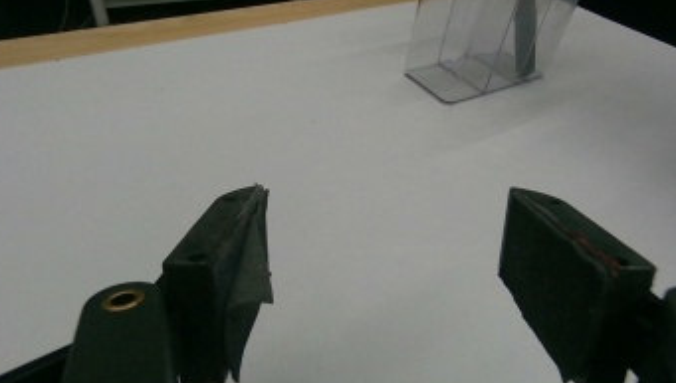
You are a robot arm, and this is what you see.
**Question:** Tell me how far into the scene the organizer at 492,26 sits, measured from the camera.
[A] 101 mm
[B] 311 mm
[C] 57 mm
[D] 177 mm
**Answer:** B

**Question:** What is the Euclidean distance between the spot at 223,360 and the organizer at 492,26?
[A] 309 mm
[B] 190 mm
**Answer:** A

**Question:** As seen in the photo, which lies farther from the camera: the spot at 464,227 or the spot at 108,76?
[A] the spot at 108,76
[B] the spot at 464,227
**Answer:** A

